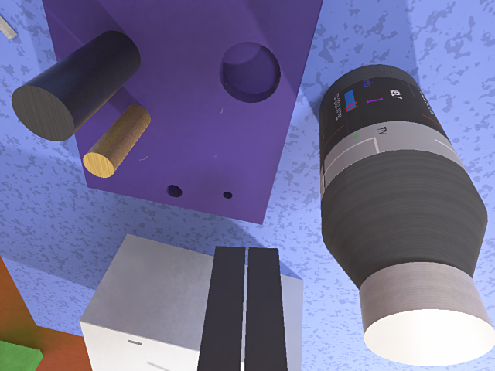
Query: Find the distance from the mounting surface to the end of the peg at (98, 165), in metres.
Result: Roughly 0.04 m.
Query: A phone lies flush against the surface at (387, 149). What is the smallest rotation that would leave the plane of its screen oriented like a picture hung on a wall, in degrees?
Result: Roughly 2 deg.
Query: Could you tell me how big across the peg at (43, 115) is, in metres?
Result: Roughly 0.02 m.
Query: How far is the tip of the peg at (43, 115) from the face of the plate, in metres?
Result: Roughly 0.06 m.
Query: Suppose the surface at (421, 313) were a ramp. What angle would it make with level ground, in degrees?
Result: Roughly 2 deg.
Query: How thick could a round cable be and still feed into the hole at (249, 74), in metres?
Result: Roughly 0.03 m.
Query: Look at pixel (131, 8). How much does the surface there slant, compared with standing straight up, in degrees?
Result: Roughly 90 deg.
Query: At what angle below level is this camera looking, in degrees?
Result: Roughly 48 deg.
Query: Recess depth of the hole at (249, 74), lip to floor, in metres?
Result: Roughly 0.01 m.
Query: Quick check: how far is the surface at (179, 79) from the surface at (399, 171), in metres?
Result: Roughly 0.11 m.
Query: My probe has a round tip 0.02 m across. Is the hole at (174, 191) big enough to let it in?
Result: No.
